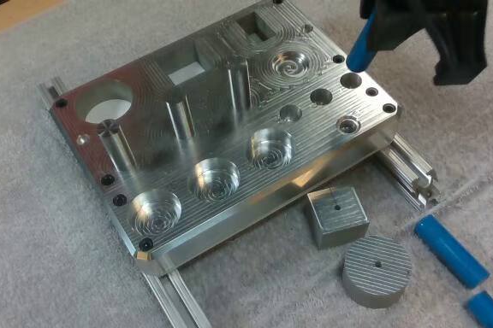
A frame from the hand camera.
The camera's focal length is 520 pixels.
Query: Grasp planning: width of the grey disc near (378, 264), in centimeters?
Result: I'd say 5 centimeters.
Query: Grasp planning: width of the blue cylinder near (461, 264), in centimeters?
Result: I'd say 2 centimeters.
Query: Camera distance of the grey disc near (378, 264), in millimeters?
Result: Maybe 391 millimeters.
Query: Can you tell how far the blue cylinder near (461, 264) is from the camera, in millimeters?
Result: Depth: 400 millimeters.
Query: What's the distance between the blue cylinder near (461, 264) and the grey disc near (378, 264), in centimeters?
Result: I get 7 centimeters.
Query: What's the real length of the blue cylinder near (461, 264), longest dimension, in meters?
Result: close to 0.06 meters
